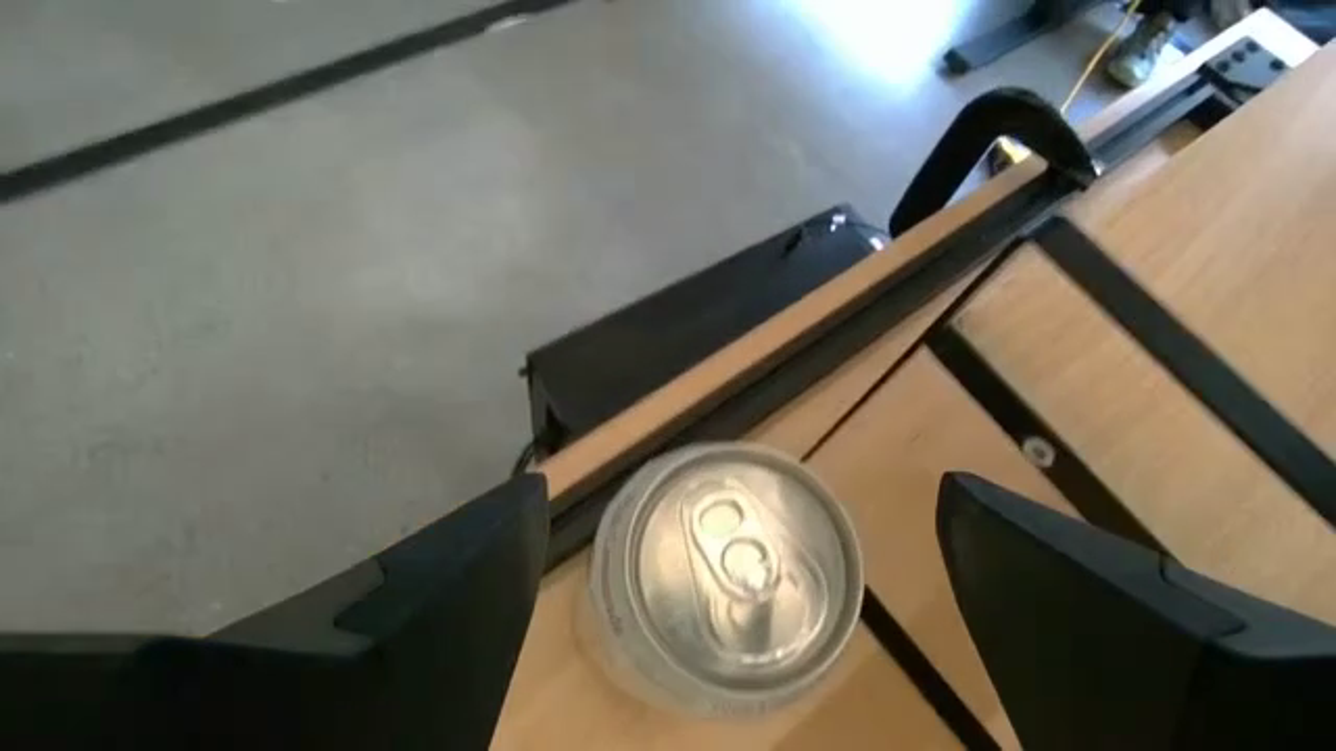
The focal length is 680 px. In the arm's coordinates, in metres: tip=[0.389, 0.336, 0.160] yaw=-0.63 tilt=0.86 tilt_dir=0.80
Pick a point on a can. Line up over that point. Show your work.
Can: at (727, 568)
Spot straight below the gripper: (692, 560)
Error right in the picture ≈ 0.008 m
Error up in the picture ≈ -0.001 m
Picture right, in the arm's axes = (cos(yaw), sin(yaw)) = (cos(-0.63), sin(-0.63)) = (0.808, -0.589)
Picture up, in the arm's axes = (-sin(yaw), cos(yaw)) = (0.589, 0.808)
Move = error right · picture right + error up · picture up = 0.008 · (0.808, -0.589) + (-0.001) · (0.589, 0.808) = (0.006, -0.006) m
Target = tip + move = (0.389, 0.336) + (0.006, -0.006) = (0.395, 0.330) m
Distance to move = √(0.006² + (-0.006)²) = 0.008 m
Lined up to begin with (within 0.02 m)? 0.008 < 0.02, so yes
